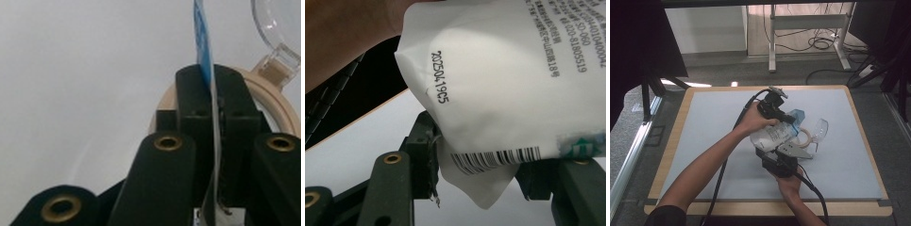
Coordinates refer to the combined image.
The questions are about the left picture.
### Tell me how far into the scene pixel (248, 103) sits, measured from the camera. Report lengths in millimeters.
About 93 mm from the camera.

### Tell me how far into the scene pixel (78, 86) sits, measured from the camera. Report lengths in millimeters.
About 258 mm from the camera.

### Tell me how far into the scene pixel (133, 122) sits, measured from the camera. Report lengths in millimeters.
About 254 mm from the camera.

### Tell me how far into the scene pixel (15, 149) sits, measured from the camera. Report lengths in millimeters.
About 232 mm from the camera.

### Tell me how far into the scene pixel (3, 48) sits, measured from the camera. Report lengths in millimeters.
About 259 mm from the camera.

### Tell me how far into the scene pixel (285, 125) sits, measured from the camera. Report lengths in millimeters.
About 170 mm from the camera.

